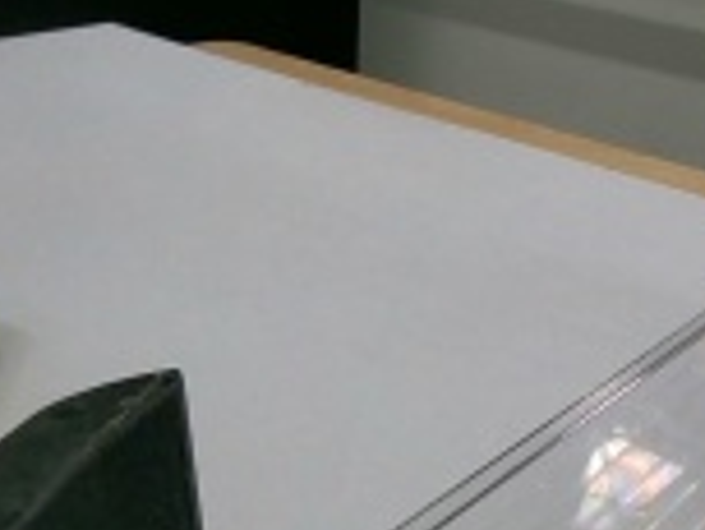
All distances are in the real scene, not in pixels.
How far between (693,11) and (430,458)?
1.39 metres

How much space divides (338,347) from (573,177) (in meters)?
0.20

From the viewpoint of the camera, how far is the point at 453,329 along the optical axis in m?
0.35

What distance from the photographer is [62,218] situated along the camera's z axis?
17.06 inches

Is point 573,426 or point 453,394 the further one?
point 453,394

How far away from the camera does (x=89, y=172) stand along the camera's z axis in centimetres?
48.7

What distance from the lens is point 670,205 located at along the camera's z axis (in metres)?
0.45

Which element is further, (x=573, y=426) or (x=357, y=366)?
(x=357, y=366)

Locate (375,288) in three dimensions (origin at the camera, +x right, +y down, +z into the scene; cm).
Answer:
(1.0, 0.9, 37.4)

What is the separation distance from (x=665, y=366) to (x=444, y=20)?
5.636 feet

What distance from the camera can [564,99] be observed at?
170.9 cm

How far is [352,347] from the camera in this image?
1.093 ft

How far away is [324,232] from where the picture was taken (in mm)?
423

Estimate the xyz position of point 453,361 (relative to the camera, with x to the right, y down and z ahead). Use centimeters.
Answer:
(3.3, 3.1, 32.4)

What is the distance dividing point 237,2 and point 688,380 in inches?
63.13

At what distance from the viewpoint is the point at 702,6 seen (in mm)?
1482

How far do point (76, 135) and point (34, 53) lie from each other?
17.2 centimetres

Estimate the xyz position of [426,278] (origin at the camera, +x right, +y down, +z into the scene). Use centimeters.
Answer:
(2.9, 0.5, 38.2)

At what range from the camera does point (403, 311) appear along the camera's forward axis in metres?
0.36

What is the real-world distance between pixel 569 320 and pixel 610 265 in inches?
2.18
